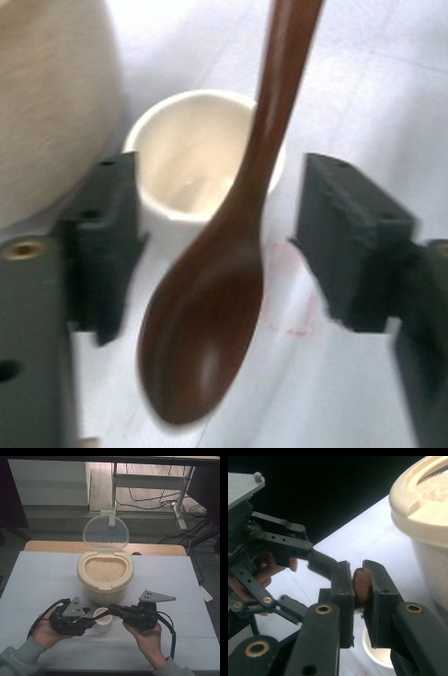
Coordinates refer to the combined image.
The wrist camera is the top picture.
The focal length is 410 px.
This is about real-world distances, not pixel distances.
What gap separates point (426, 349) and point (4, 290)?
74 millimetres

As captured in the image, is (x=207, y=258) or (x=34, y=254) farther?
(x=207, y=258)

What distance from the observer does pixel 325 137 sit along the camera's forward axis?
24.3 centimetres

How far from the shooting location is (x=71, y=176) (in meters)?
0.204

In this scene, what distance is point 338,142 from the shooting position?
0.241m

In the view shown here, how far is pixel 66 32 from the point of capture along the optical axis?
15.4 centimetres

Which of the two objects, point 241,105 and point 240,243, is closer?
point 240,243

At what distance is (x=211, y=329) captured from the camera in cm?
11.0

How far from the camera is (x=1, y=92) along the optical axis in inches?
5.50

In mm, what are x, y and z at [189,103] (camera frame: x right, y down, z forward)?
(-15, -52, 173)

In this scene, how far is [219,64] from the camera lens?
0.271m

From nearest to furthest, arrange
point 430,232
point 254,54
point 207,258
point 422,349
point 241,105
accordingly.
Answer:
1. point 422,349
2. point 207,258
3. point 241,105
4. point 430,232
5. point 254,54

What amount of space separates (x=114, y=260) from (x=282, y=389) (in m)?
0.130

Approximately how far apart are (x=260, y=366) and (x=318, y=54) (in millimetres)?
201

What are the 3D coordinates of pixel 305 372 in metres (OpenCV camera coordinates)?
(0.037, 0.068, 0.188)

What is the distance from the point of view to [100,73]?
0.187m

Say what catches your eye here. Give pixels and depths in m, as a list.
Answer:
- brown wooden spoon [211,318]: 0.109 m

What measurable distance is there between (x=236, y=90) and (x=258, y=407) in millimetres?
185
